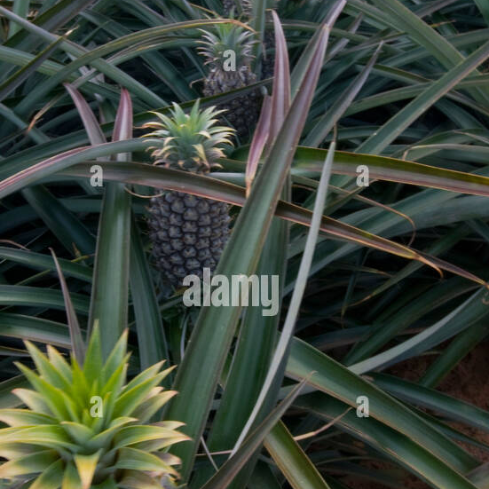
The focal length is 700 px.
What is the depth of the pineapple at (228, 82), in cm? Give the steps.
Opposite edges: (220, 22), (241, 143)
Actual size ≈ 37.2 cm
Apparent size = √((241 − 220)² + (143 − 22)²) = 123 px
Distance from the camera = focal length × actual size / apparent size = 700 × 37.2 / 123 = 211.7 cm
